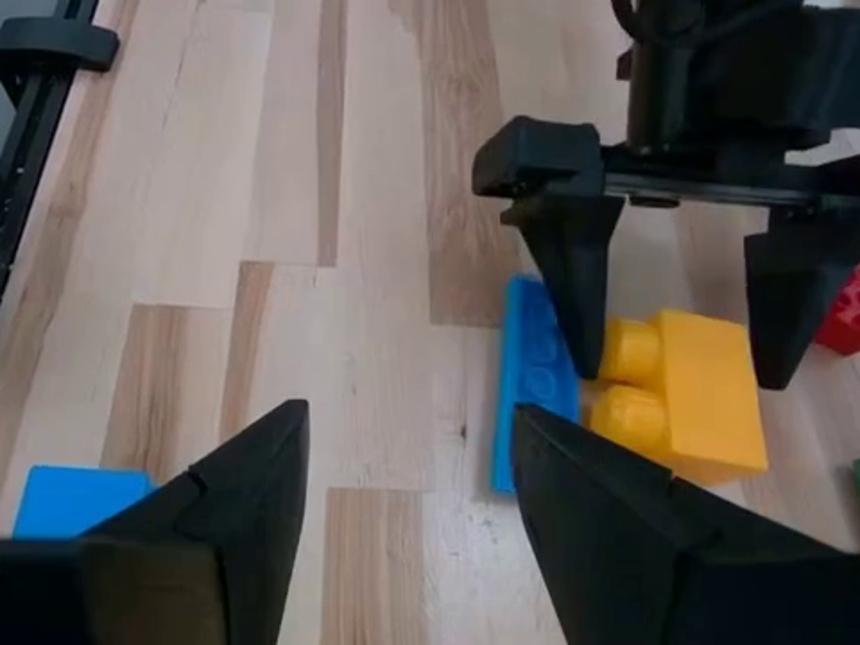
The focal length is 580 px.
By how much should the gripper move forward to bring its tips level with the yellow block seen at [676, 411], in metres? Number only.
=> 0.103
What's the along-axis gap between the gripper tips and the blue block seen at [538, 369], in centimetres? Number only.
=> 12.8
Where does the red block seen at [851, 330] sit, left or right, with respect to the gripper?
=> right
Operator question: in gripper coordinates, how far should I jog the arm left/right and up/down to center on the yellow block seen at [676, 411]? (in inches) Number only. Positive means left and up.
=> [-4.5, -2.2]
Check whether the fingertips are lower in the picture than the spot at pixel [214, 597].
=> no
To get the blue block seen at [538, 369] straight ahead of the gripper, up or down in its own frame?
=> down
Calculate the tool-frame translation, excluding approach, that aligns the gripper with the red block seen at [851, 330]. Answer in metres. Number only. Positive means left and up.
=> [-0.220, -0.041]
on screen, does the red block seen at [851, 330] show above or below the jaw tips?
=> above
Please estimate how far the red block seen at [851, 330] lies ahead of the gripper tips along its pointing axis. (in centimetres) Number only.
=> 15.5
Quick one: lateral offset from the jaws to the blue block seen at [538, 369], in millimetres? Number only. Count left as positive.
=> -66
